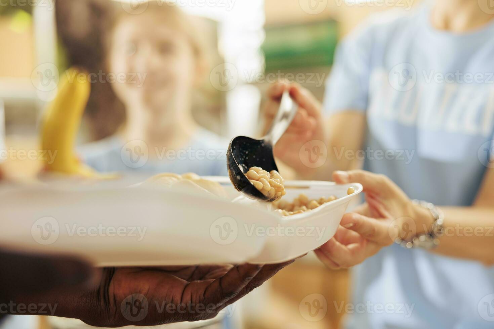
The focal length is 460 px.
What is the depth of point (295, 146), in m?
0.782
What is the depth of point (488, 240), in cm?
73.6
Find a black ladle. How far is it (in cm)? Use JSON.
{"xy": [258, 151], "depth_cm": 61.4}
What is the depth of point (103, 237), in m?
0.418
